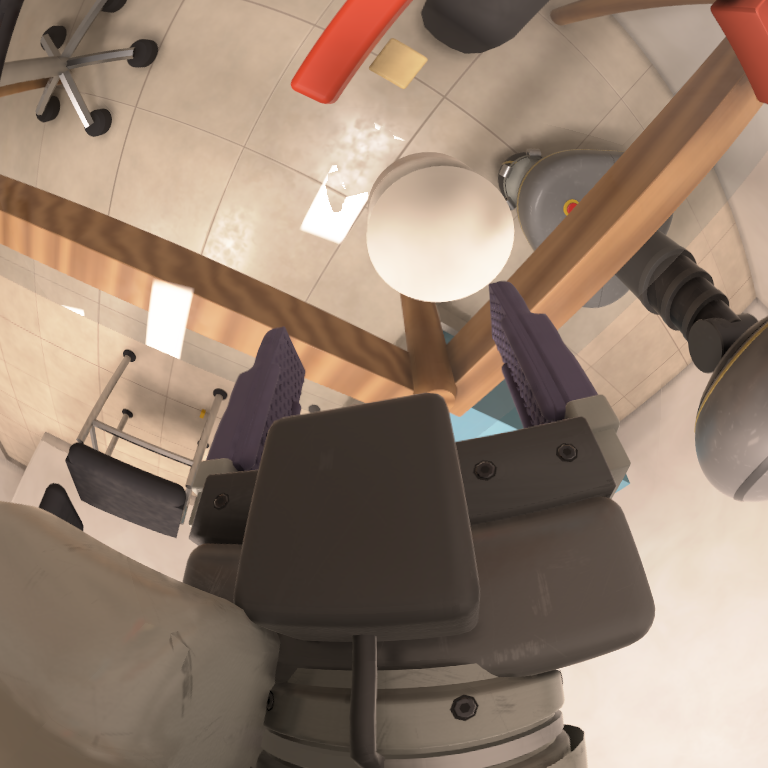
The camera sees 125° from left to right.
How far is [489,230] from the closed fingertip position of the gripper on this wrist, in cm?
9.7

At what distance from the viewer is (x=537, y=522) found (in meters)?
0.056

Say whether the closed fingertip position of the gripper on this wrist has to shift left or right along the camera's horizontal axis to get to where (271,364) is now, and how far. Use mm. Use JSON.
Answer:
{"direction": "left", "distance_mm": 47}

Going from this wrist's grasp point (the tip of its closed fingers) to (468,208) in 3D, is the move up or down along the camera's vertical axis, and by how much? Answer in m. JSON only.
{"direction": "up", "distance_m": 0.076}

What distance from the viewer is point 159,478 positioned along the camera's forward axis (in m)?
1.064

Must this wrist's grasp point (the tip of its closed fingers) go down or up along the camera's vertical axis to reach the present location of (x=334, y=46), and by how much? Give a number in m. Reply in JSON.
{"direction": "up", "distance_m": 0.145}

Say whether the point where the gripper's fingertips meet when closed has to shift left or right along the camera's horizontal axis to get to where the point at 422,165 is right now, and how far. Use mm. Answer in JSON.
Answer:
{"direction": "right", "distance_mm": 21}

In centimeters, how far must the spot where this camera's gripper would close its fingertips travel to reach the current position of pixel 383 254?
7.0

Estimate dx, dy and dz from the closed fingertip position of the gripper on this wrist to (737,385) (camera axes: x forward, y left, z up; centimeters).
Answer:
(12.7, -44.0, -2.6)

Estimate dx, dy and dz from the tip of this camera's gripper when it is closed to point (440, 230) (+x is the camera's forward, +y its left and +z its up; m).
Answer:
(0.035, -0.030, 0.065)

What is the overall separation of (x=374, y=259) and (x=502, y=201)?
0.085 meters

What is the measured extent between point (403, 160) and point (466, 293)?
9.9 cm

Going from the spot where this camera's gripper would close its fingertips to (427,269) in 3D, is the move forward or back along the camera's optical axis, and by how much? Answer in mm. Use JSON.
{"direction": "forward", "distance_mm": 54}

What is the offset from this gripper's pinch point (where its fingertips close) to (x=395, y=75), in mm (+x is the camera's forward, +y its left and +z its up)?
(6, -4, 170)

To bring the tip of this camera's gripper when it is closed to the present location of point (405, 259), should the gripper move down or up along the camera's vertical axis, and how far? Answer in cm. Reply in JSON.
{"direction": "up", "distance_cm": 5.1}

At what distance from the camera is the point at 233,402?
120mm

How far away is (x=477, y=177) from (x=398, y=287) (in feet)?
0.279

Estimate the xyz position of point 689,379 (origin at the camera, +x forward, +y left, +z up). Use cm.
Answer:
(140.6, -165.1, 2.4)

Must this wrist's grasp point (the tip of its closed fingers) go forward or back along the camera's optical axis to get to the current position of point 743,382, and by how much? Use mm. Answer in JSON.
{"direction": "forward", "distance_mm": 118}

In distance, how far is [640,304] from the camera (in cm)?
118.0
